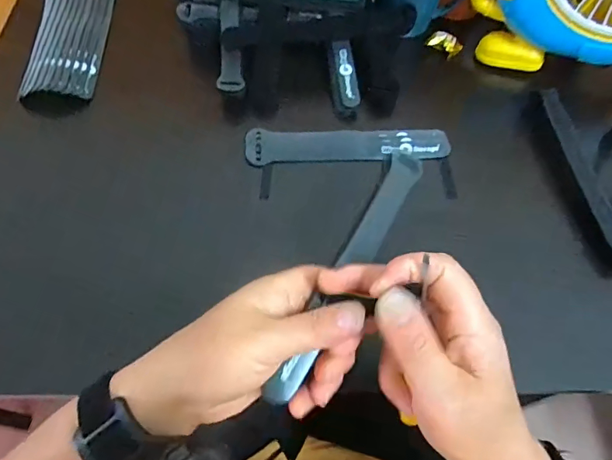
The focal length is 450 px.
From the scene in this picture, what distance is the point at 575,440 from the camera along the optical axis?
927 millimetres

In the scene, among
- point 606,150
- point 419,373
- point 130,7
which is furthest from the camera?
point 130,7

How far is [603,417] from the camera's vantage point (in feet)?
3.39

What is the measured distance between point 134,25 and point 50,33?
89 mm

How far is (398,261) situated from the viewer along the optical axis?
0.805ft

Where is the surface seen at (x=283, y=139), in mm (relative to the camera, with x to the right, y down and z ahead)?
(-23, -91, 451)

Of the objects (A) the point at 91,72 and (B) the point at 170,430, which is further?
(A) the point at 91,72

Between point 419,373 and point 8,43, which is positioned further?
point 8,43

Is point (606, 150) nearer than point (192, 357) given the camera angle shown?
No

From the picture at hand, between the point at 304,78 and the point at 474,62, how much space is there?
0.20 metres

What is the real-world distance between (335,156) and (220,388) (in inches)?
10.34

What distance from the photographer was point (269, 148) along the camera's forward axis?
17.49 inches

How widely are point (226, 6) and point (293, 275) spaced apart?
1.113 ft

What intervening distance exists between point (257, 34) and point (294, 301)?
0.33m

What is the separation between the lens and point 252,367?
25.1 centimetres

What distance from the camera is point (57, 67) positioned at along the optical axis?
0.47 meters

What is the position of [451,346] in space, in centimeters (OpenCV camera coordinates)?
(7.7, 6.2, 23.8)

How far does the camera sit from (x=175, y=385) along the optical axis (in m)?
0.25

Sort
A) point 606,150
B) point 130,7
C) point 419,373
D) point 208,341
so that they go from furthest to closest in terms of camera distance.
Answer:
1. point 130,7
2. point 606,150
3. point 208,341
4. point 419,373

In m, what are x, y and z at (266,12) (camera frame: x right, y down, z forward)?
(-0.043, -0.233, 0.480)

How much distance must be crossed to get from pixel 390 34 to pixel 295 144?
0.17 meters

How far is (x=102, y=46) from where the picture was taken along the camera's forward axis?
1.658 feet

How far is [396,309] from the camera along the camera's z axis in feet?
0.77
